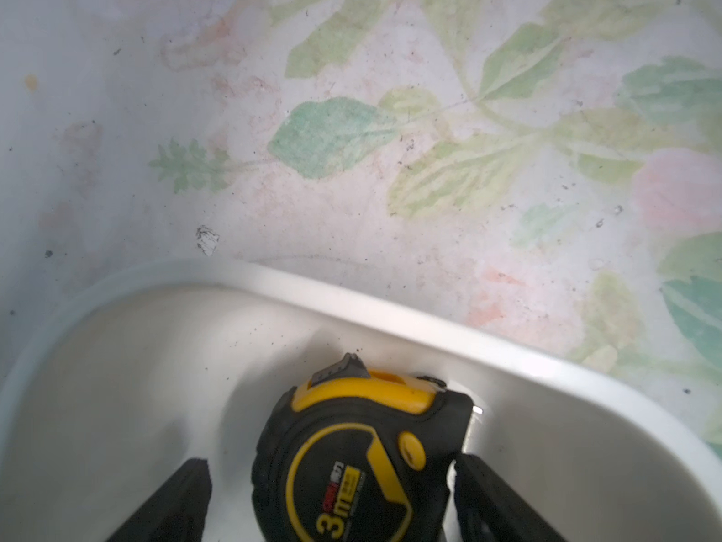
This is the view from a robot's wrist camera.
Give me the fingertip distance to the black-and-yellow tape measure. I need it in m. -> 0.015
